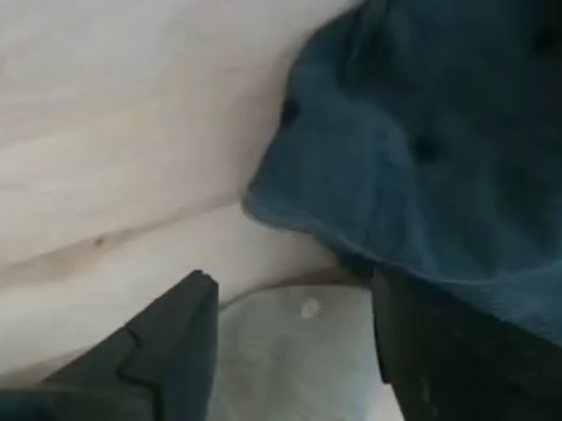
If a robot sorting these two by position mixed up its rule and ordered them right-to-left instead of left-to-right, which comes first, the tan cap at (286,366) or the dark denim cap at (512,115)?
the dark denim cap
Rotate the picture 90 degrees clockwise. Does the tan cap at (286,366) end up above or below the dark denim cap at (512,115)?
above
